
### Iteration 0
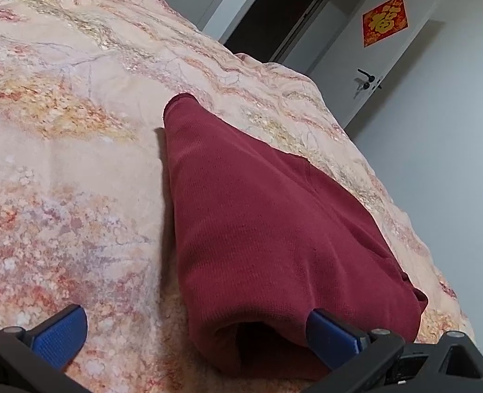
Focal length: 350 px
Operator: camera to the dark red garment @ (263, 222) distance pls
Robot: 17 cm.

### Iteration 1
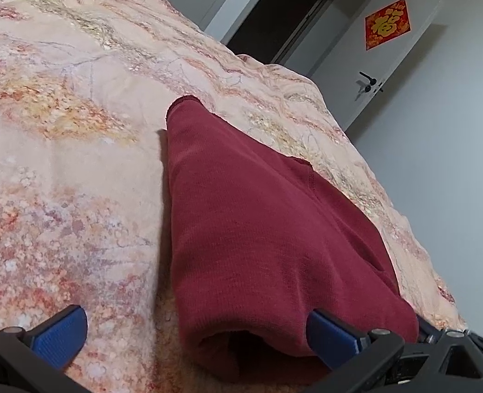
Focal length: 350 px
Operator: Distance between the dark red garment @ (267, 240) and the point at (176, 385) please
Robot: 9 cm.
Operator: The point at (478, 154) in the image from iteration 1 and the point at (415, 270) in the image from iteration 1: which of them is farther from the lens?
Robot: The point at (478, 154) in the image from iteration 1.
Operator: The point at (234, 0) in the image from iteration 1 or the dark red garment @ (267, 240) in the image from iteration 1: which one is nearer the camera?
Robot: The dark red garment @ (267, 240) in the image from iteration 1.
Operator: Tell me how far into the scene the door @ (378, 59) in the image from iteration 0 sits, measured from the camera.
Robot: 229 cm.
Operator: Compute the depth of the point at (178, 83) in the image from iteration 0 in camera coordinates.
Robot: 53 cm.
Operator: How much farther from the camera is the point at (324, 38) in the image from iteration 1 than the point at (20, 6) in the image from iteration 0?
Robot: 356 cm.
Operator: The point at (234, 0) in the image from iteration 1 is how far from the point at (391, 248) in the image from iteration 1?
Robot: 266 cm.
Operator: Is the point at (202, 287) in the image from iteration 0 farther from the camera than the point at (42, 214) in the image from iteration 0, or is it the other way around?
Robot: The point at (42, 214) in the image from iteration 0.
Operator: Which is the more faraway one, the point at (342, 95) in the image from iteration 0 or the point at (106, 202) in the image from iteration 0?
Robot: The point at (342, 95) in the image from iteration 0.
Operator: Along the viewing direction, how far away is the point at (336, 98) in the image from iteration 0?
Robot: 257 cm.
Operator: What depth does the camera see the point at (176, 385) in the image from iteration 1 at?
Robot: 15 cm.
